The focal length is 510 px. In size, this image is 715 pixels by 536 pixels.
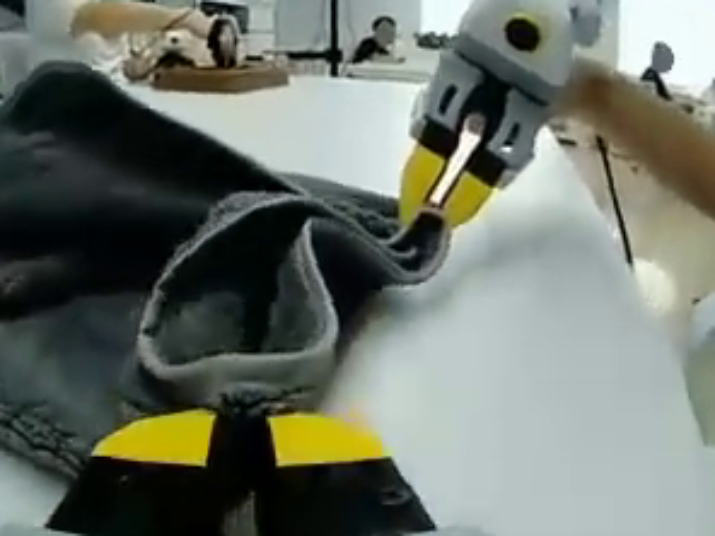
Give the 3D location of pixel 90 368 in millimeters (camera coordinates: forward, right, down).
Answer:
(151, -86, 36)

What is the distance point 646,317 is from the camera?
256 millimetres

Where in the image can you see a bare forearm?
[711,158]

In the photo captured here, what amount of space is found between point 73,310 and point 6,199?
0.06 meters

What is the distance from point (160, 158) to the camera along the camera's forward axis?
213mm

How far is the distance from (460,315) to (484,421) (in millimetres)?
78

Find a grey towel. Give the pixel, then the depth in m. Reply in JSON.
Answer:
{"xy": [56, 271], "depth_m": 0.181}

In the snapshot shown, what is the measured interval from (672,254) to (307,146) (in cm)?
301.9

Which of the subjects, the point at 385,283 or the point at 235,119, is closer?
the point at 385,283

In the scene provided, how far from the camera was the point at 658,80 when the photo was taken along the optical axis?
3895 mm

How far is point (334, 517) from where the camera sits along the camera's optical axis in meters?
0.07

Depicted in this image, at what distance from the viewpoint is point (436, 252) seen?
26.9 cm

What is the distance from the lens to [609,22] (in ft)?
16.07

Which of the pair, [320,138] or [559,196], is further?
[320,138]

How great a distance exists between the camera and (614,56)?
16.438ft

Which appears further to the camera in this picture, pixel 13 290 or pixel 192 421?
pixel 13 290

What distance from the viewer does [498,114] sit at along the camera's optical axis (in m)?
0.32

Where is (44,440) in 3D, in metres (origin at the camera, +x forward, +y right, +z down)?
(0.121, -0.085, 0.054)

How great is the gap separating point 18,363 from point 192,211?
9.9 cm
